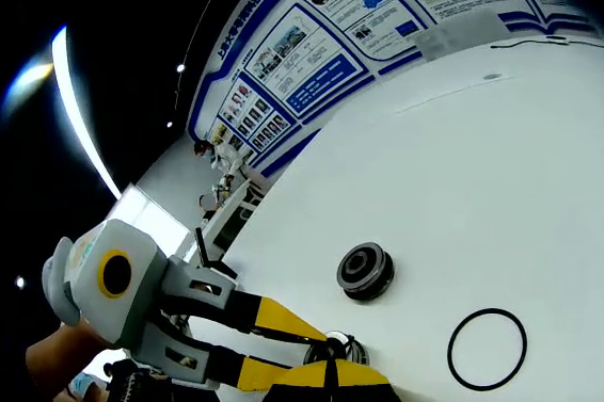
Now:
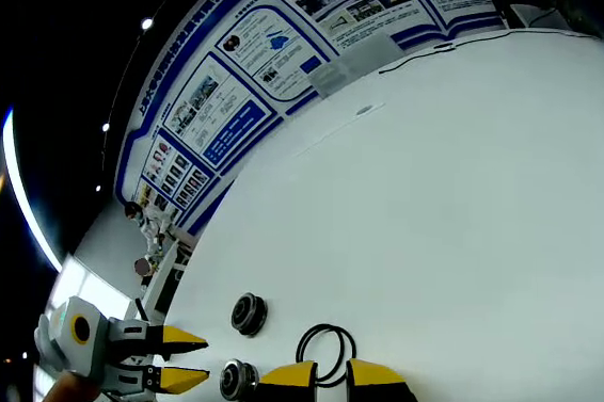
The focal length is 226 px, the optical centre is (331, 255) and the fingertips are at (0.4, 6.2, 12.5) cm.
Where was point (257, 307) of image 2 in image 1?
[385, 267]
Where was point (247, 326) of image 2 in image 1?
[364, 289]
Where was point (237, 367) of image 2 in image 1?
[343, 343]
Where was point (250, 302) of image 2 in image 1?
[376, 257]
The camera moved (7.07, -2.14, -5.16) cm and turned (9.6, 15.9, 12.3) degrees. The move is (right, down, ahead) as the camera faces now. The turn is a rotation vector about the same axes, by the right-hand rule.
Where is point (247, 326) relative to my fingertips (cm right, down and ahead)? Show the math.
In image 1: (364, 289)
Lens distortion: too large to triangulate
Estimated depth ≈ 20.2 cm
Right of the camera ≈ -8.3 cm
Down from the camera ≈ 7.0 cm
From the fingertips = (right, down, depth) − fingertips = (-8.3, 7.0, 20.2) − (0.4, 6.2, 12.5) = (-8.7, 0.8, 7.7) cm
Would closing now pinch that exact spot? no
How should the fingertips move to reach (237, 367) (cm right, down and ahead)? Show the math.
In image 1: (343, 343)
Lens distortion: too large to triangulate
Estimated depth ≈ 16.8 cm
Right of the camera ≈ -8.3 cm
Down from the camera ≈ 9.8 cm
From the fingertips = (right, down, depth) − fingertips = (-8.3, 9.8, 16.8) − (0.4, 6.2, 12.5) = (-8.7, 3.6, 4.3) cm
Would closing now pinch that exact spot? no
